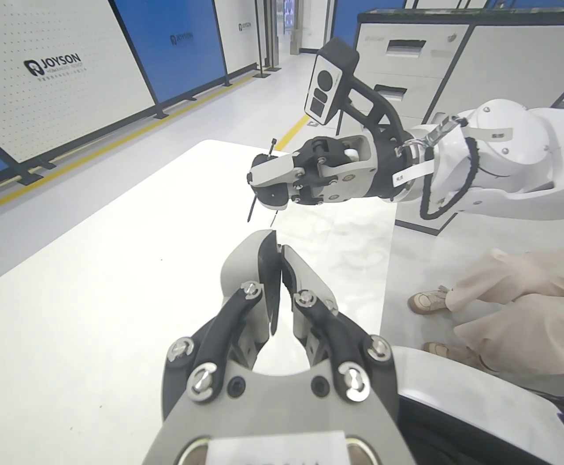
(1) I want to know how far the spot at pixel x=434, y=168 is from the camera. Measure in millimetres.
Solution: 195 millimetres or so.
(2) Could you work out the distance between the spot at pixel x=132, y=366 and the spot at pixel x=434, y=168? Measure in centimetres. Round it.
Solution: I'd say 41 centimetres.
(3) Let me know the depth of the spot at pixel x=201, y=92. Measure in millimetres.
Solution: Its depth is about 2325 millimetres.
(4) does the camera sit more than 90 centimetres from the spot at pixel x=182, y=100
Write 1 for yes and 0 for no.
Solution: 1
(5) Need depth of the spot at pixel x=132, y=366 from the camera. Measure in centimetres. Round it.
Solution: About 24 centimetres.
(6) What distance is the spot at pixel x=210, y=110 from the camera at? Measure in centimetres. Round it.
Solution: It's roughly 206 centimetres from the lens.
